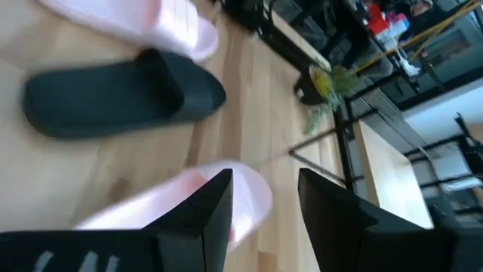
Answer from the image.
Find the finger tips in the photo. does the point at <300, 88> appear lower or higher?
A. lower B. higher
B
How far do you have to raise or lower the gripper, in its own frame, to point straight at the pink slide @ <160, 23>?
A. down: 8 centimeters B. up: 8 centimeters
B
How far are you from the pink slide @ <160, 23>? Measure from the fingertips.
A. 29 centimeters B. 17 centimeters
A
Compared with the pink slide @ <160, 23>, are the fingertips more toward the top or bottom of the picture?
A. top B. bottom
B
